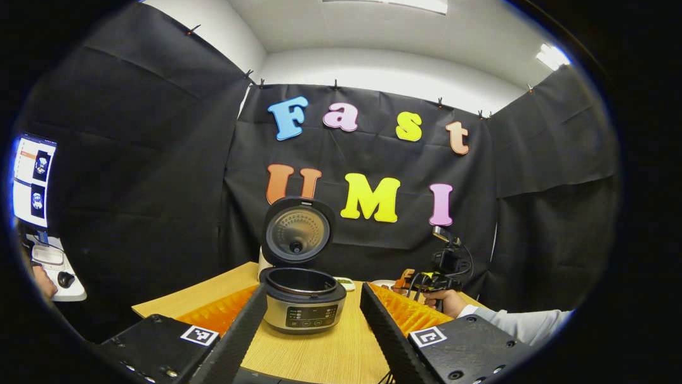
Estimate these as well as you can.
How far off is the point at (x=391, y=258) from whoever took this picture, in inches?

The depth is 45 inches.

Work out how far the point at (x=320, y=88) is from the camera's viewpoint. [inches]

50 inches, roughly.

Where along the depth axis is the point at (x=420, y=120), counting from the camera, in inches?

It's about 50 inches away.

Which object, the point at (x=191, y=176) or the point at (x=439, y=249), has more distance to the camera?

Probably the point at (x=439, y=249).

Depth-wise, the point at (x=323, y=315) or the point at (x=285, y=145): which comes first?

The point at (x=323, y=315) sits closer.

